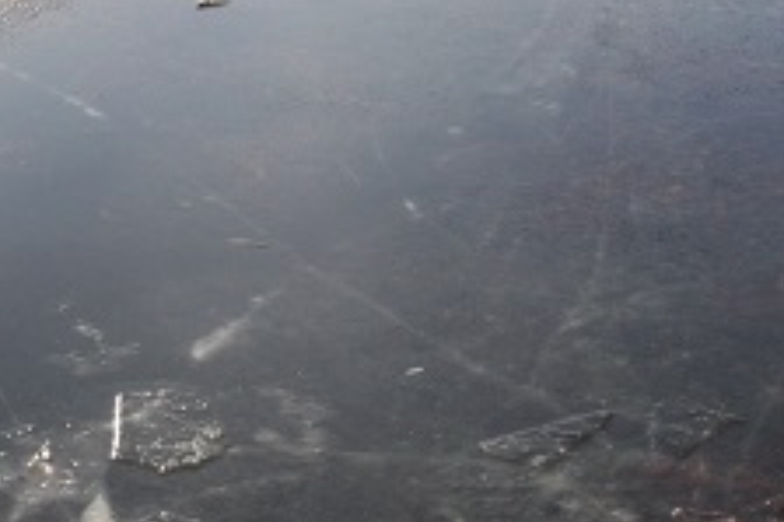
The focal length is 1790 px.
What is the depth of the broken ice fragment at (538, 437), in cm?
326.7
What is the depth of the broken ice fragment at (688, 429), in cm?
330.3
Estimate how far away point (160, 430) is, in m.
3.30
